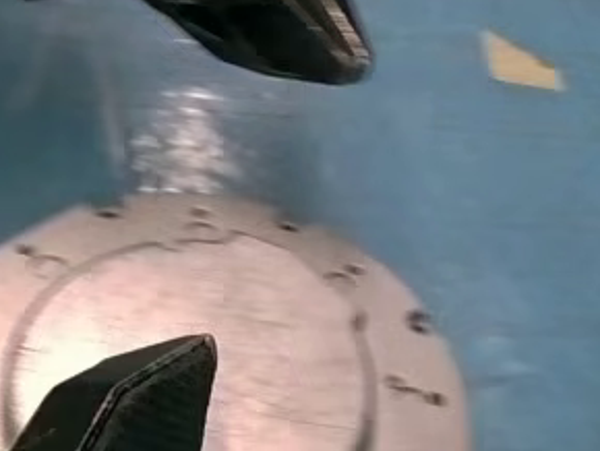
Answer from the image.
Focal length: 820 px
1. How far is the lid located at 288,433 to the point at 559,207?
143 mm
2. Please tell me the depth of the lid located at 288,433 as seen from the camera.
132 mm
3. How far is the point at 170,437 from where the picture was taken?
88 mm
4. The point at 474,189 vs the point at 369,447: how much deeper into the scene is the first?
107 mm
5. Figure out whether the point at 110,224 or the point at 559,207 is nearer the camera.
The point at 110,224
